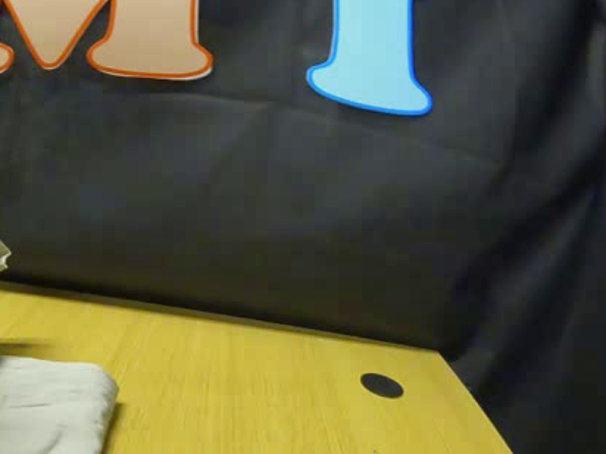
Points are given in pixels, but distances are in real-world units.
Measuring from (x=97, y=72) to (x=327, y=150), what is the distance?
284mm

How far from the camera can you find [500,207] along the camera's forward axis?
603 millimetres

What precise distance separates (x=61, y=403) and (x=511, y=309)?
0.59 meters

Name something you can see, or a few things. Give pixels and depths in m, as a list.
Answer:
- desk (208, 425): 0.361 m

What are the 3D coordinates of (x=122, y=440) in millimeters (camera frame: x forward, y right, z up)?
(309, -135, -186)

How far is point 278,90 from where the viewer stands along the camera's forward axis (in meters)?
0.54

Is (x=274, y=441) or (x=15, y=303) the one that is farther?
(x=15, y=303)

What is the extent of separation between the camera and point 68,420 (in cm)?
26.8

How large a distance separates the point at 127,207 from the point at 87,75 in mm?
194

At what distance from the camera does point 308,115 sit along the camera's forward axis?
550mm

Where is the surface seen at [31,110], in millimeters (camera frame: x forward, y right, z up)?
(490, -304, 179)

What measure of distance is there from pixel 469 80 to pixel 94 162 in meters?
0.49

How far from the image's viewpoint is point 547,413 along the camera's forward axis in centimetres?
57.8

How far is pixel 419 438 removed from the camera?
42.5 cm

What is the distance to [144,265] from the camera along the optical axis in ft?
1.86

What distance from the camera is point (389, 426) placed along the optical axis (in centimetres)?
43.3

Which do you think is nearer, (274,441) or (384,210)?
(274,441)
